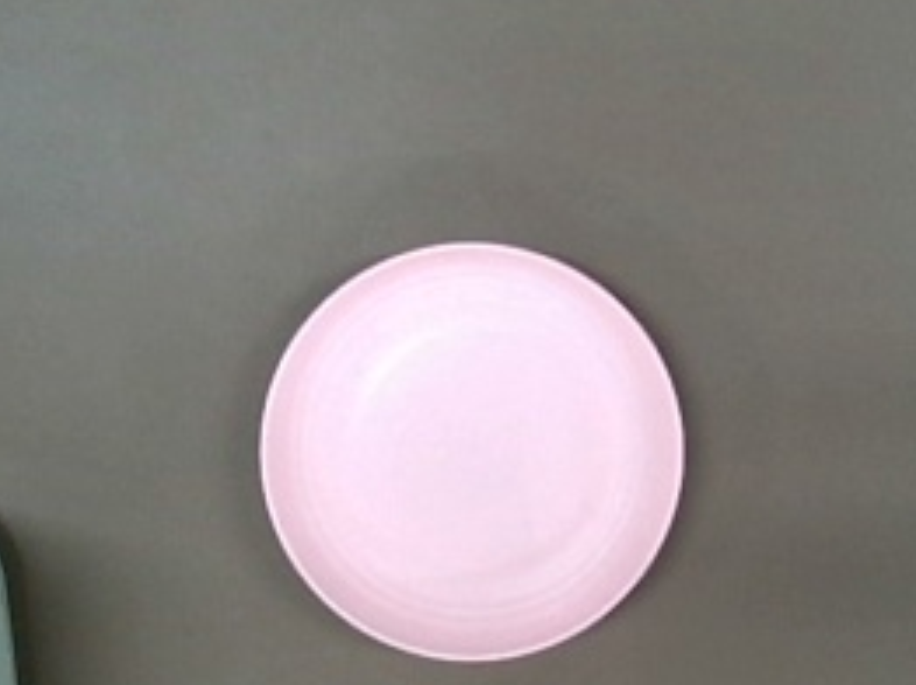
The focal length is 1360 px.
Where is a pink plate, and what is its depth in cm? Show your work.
Location: (470, 442)
Endpoints: (263, 452), (680, 452)
Size in pixels = 680 - 263 = 417 px
Physical size ≈ 20.0 cm
Distance from the camera = focal length · physical size / size in pixels = 1360 · 20.0 / 417 = 65.2 cm
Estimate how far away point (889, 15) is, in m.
0.642
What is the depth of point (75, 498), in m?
0.662
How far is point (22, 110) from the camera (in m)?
0.641
